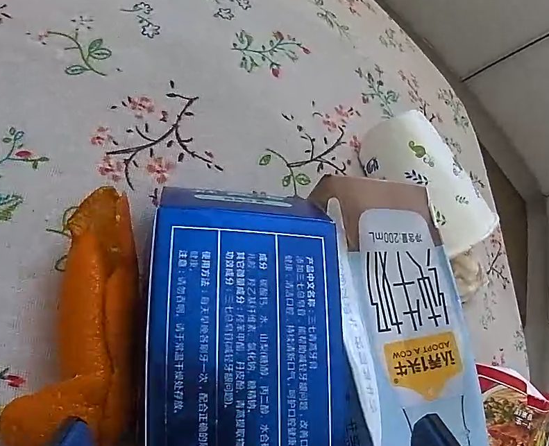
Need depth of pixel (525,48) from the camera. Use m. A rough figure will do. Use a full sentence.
Measured from the camera, pixel (525,48) is 0.72 meters away.
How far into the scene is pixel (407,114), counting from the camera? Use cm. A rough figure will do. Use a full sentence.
From where the picture was taken, pixel (407,114) is about 22 centimeters away.
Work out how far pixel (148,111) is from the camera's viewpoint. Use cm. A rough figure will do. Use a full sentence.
In camera coordinates, pixel (148,111) has a depth of 17 centimeters.
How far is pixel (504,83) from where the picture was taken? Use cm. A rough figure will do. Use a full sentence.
The depth of pixel (504,83) is 81 centimeters.
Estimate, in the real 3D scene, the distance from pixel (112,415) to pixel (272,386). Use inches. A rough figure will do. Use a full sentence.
The actual distance between pixel (112,415) and pixel (272,386) is close to 2 inches.
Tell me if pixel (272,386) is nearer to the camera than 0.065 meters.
No
